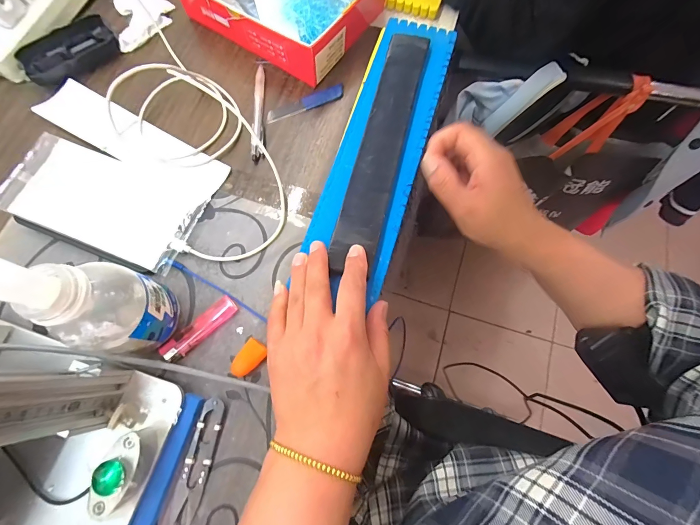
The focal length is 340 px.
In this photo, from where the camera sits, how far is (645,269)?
0.297 meters

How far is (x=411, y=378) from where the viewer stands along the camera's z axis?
938 millimetres

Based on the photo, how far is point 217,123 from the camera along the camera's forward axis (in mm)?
402

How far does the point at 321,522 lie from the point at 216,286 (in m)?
0.231

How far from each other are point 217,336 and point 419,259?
2.517ft

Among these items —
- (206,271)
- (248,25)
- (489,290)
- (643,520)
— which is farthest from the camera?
(489,290)

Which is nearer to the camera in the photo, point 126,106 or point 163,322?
point 163,322

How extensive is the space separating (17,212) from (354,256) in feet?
1.188

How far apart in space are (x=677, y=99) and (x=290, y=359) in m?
0.594

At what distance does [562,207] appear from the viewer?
2.205 feet

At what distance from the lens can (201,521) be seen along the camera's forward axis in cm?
28.9

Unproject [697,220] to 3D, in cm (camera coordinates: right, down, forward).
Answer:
(107.3, -12.9, 104.5)

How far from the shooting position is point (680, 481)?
0.539ft

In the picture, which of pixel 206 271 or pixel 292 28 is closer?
pixel 206 271

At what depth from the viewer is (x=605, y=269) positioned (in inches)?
11.48

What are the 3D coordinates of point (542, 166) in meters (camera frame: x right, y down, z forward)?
(0.322, -0.161, 0.565)

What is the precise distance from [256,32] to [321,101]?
10.5 centimetres

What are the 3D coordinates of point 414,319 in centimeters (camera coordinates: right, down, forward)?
(18.7, 16.4, 98.3)

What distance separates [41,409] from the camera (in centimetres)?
22.0

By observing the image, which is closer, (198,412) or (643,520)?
(643,520)

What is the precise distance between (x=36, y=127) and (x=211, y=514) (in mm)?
479

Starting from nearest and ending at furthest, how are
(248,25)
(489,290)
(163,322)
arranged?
(163,322), (248,25), (489,290)

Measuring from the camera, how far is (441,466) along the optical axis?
315 mm
